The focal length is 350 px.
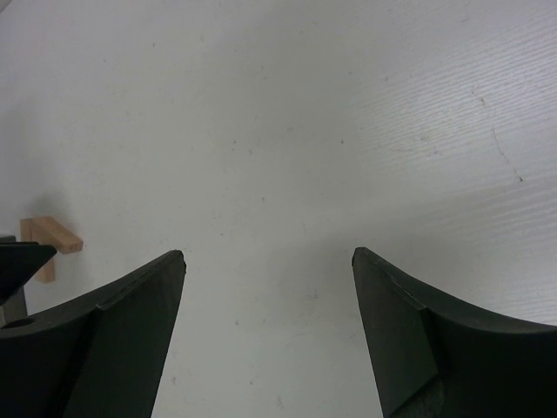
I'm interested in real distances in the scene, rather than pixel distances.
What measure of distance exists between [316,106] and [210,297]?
8.47 inches

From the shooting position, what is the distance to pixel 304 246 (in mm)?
299

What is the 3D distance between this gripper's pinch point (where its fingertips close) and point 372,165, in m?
0.148

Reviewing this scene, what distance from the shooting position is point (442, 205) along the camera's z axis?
0.804ft

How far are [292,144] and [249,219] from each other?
0.081 meters

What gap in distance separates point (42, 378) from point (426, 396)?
0.079 meters

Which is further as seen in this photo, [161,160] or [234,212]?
[161,160]

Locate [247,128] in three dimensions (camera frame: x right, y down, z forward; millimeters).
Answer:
(-29, -74, 308)

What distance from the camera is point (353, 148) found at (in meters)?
0.268

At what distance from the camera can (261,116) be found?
11.83 inches

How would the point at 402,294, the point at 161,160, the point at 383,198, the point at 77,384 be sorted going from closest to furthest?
1. the point at 77,384
2. the point at 402,294
3. the point at 383,198
4. the point at 161,160

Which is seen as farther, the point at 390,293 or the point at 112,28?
the point at 112,28

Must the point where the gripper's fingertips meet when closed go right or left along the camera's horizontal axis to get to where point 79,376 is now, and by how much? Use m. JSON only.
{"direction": "left", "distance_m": 0.038}

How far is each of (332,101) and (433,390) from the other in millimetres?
234

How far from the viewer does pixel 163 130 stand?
0.353 m

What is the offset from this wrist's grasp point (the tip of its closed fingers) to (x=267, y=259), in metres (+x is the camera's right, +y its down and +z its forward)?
(-0.006, 0.025, 0.168)

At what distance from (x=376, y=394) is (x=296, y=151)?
0.215 m

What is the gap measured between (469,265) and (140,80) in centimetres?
35.1

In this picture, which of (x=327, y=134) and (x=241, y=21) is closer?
(x=327, y=134)

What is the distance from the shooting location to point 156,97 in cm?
35.2

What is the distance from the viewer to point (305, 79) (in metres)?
0.278

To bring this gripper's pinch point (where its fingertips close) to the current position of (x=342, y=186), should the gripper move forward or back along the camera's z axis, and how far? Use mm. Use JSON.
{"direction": "forward", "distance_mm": 127}

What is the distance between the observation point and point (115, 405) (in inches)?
3.44

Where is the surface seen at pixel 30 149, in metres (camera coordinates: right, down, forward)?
(-0.340, -0.085, 0.464)

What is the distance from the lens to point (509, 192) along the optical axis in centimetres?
22.6

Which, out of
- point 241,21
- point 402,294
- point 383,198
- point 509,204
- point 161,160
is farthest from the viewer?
point 161,160

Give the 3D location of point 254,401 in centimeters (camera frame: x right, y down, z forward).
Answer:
(-2.6, 19.2, 34.7)
